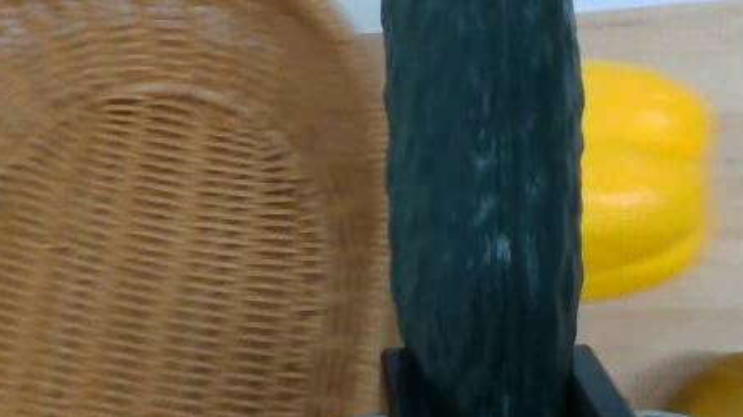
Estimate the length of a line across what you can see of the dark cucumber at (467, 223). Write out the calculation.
True size: about 3.2 cm
Endpoints: (390, 228), (581, 218)
Size in the image = sqrt((581 - 390)^2 + (228 - 218)^2) = 191 px
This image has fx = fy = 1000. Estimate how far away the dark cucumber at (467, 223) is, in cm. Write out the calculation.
Distance from the camera = focal length * true size / size in the image = 1000 * 3.2 / 191 = 16.8 cm
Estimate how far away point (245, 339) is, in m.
0.389
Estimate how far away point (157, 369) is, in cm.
39.8
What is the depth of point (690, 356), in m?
0.355
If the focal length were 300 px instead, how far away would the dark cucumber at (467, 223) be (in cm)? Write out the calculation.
Distance from the camera = focal length * true size / size in the image = 300 * 3.2 / 191 = 5.0 cm
